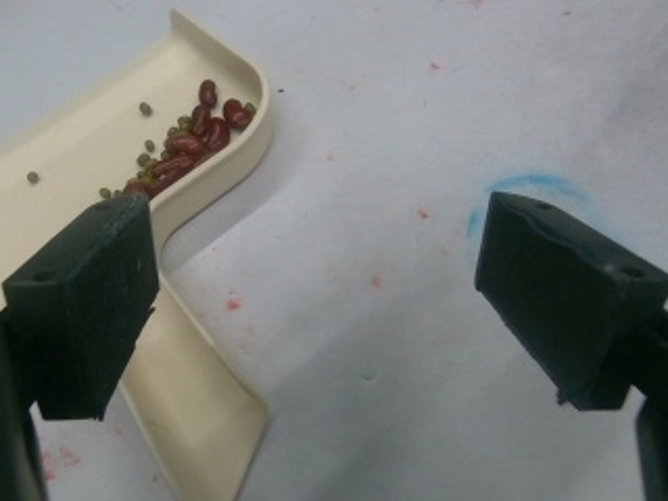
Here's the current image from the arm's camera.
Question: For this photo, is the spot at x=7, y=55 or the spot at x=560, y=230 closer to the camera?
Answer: the spot at x=560, y=230

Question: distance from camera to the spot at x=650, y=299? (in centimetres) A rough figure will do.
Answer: 7cm

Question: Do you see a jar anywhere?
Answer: no

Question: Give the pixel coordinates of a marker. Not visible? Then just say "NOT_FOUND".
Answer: NOT_FOUND

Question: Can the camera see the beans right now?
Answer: yes

